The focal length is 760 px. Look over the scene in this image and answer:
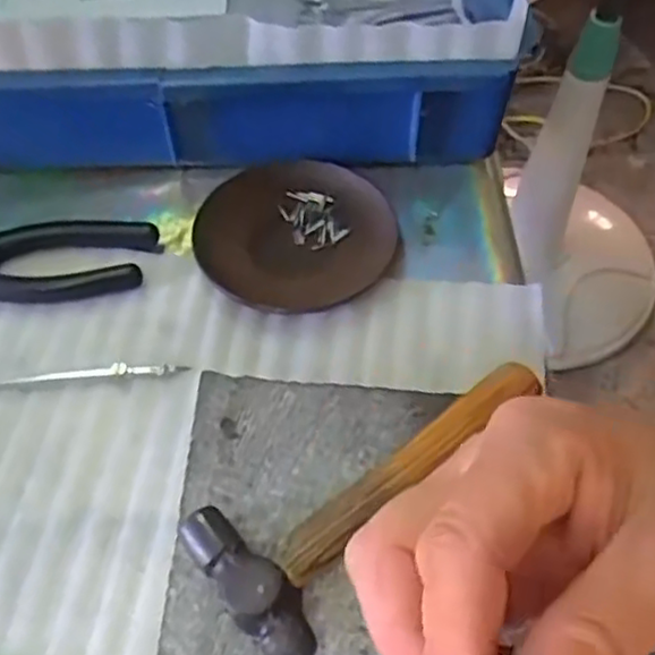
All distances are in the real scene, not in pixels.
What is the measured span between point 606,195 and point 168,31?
100.2cm

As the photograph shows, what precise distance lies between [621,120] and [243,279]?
1.197 m

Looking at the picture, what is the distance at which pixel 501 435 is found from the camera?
191mm

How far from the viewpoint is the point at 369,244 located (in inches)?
17.81

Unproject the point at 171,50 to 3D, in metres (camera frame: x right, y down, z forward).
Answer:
(-0.087, -0.155, 0.424)

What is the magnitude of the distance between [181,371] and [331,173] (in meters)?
0.159

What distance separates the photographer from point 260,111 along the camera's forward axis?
17.60 inches

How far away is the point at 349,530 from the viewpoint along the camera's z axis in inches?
11.12

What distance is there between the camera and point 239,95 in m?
0.434

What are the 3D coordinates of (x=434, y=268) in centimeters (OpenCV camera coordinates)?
(6.2, -3.5, 44.6)

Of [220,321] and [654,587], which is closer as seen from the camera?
[654,587]

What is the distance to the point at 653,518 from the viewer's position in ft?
0.598

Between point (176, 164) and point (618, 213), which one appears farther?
point (618, 213)

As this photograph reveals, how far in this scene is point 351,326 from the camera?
41.6 cm

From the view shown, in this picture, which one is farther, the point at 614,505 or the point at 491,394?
the point at 491,394

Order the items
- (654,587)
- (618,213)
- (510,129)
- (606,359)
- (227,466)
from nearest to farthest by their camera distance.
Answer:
(654,587), (227,466), (606,359), (618,213), (510,129)

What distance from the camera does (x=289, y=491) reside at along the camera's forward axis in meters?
0.307

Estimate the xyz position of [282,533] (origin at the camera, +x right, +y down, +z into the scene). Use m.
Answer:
(-0.017, 0.079, 0.296)

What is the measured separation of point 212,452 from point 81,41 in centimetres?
24.5

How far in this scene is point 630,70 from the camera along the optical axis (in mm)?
1468

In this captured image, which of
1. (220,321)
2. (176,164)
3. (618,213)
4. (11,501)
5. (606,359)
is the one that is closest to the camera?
(11,501)

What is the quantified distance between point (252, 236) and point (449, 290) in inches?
4.71

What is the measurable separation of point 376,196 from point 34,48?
211 millimetres
